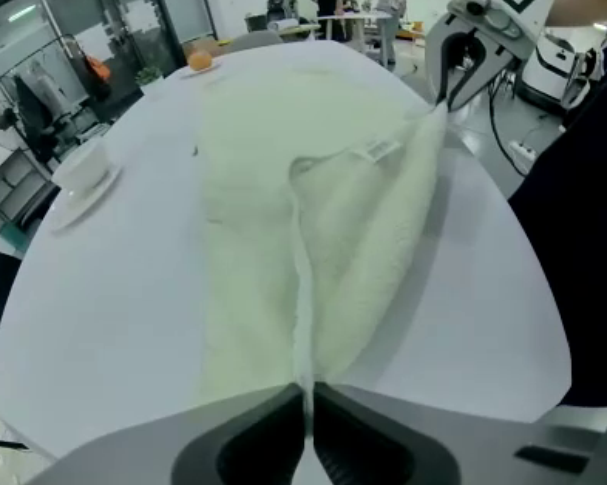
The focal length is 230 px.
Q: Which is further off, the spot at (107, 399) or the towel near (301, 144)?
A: The towel near (301, 144).
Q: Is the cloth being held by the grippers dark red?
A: No, it's pale green.
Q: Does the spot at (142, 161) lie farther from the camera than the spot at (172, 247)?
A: Yep.
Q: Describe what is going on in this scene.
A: Two grippers are holding a pale green towel by its edge over a white table, with part of the towel folded over. A white cup on a saucer and an orange fruit on a small dish are also on the table. The background looks like a workspace with clothes hanging on a rack.
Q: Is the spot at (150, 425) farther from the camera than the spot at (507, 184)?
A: Nope.
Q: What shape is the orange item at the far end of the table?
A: Round, like a ball
